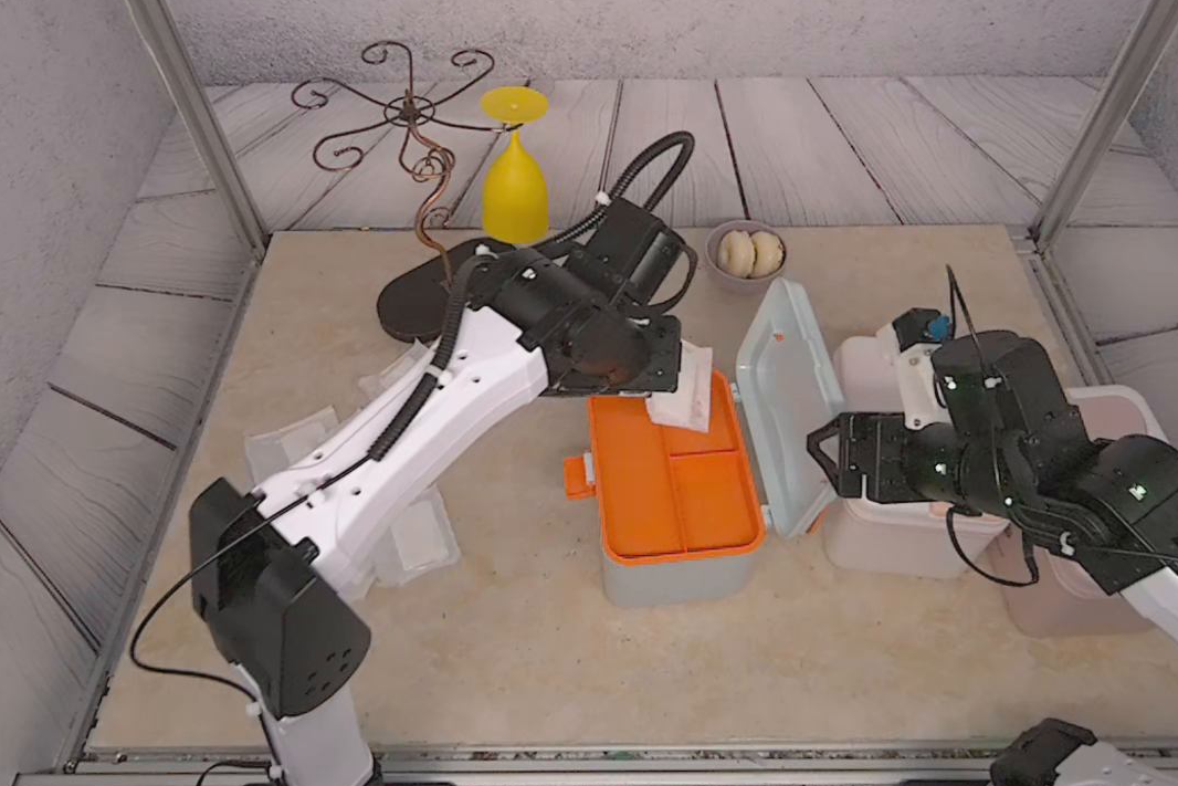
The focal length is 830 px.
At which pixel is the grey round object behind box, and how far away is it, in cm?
(743, 254), 112.6 cm
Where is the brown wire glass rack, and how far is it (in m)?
(423, 293), 1.150 m
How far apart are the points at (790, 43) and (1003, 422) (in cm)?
65.2
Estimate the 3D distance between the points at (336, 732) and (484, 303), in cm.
32.1
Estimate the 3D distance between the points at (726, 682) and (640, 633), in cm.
9.7
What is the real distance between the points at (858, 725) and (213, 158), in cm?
103.0
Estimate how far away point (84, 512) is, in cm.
86.6
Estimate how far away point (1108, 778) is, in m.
0.606
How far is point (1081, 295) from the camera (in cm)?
120.1
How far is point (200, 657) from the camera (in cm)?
85.0
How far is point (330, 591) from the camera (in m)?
0.437
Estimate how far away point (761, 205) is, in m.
1.238
